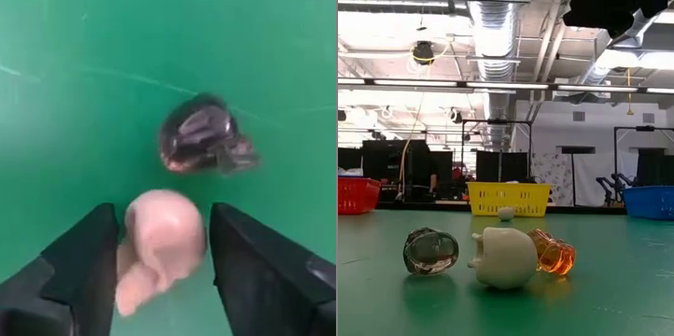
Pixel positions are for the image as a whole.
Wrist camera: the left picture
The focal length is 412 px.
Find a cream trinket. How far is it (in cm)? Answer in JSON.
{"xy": [162, 242], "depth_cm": 10.0}
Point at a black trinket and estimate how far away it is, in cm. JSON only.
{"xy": [204, 137], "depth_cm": 10.1}
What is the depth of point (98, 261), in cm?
7.5
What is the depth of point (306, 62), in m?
0.114
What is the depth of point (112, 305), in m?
0.092
